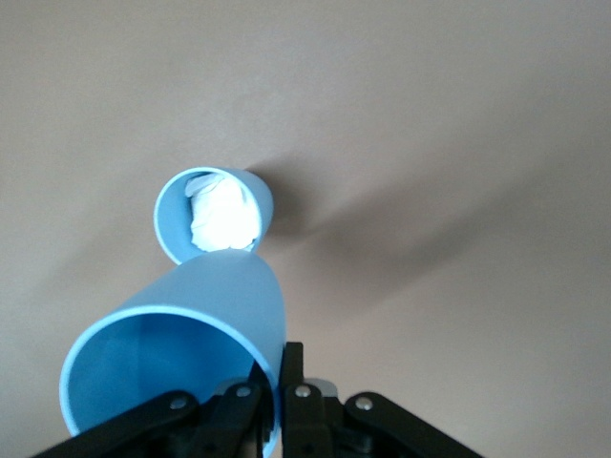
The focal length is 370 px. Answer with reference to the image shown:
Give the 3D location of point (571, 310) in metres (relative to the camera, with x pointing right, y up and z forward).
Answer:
(0.254, -0.077, 0.353)

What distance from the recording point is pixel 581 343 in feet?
1.176

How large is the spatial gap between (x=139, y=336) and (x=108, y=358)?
0.024 m

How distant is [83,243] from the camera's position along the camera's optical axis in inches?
15.50

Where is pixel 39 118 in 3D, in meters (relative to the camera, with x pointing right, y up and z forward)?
(-0.270, 0.112, 0.368)

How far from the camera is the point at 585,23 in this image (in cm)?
30.1

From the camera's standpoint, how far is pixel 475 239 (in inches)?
13.72

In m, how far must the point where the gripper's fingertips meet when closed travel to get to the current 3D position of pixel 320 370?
0.251

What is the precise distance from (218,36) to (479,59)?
23.2 cm

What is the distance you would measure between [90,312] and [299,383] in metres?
0.379

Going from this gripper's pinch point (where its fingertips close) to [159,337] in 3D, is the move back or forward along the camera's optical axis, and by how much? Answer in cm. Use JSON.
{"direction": "forward", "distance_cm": 3.1}

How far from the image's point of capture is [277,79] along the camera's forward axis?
0.336 metres

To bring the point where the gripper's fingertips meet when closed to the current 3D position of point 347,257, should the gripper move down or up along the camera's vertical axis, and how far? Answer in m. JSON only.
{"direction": "up", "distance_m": 0.033}

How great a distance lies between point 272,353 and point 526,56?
328 millimetres

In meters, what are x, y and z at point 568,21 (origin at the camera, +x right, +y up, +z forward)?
(0.215, 0.172, 0.302)

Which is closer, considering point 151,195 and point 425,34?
point 425,34

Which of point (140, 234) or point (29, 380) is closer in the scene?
point (140, 234)

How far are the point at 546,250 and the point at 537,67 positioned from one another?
0.164 meters

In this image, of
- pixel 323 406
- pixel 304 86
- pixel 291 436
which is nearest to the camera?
pixel 291 436

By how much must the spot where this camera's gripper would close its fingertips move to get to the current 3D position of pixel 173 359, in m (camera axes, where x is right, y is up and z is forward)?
(-0.060, -0.008, 0.030)

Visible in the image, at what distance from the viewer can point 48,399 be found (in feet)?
1.461

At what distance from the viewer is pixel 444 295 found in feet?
1.192

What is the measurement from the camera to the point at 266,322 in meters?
0.150

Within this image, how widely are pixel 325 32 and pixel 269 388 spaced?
0.990ft

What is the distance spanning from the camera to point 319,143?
34.5 centimetres

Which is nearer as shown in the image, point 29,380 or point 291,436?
point 291,436

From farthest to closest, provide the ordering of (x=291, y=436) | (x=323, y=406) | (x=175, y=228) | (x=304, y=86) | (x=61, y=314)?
(x=61, y=314) → (x=304, y=86) → (x=175, y=228) → (x=323, y=406) → (x=291, y=436)
